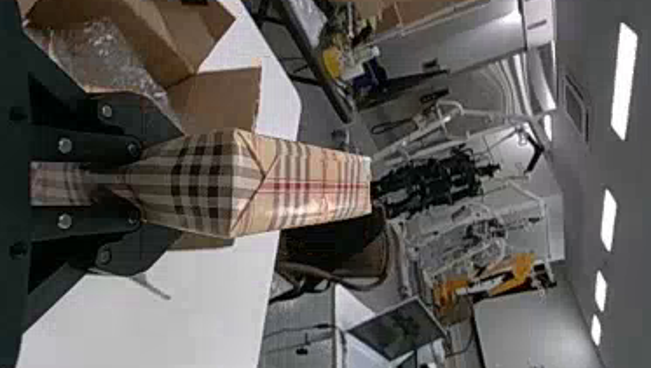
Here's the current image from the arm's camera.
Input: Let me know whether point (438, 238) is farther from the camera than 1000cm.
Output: No.
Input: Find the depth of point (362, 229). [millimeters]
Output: 1403mm.
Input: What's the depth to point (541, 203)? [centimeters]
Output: 404.8cm.
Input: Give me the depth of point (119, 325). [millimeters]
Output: 386mm.
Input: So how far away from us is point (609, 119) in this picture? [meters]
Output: 3.947m.
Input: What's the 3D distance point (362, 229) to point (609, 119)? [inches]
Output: 158.4in.
